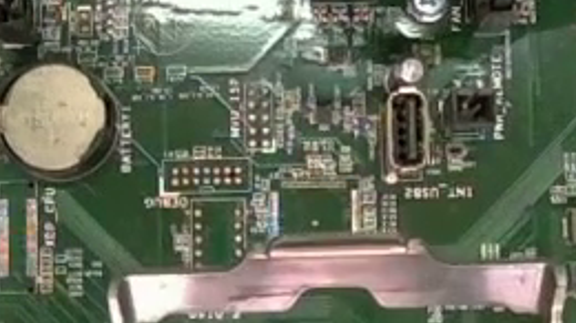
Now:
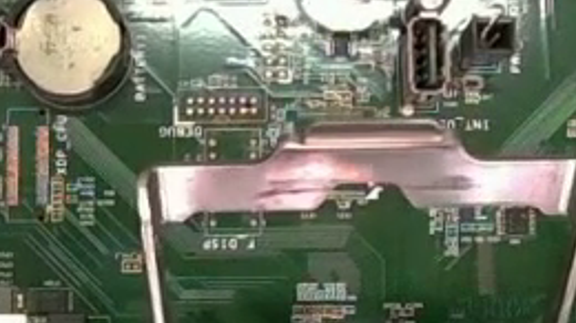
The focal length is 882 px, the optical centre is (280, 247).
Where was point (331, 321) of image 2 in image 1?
out of view
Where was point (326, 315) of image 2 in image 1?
out of view
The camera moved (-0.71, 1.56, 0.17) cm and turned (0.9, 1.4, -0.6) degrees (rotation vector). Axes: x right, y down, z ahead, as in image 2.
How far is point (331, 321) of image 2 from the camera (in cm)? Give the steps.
Same point in image 1: out of view, so can't triangulate
Estimated depth ≈ 16.3 cm
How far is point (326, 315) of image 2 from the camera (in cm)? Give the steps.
Same point in image 1: out of view, so can't triangulate
Estimated depth ≈ 16.3 cm
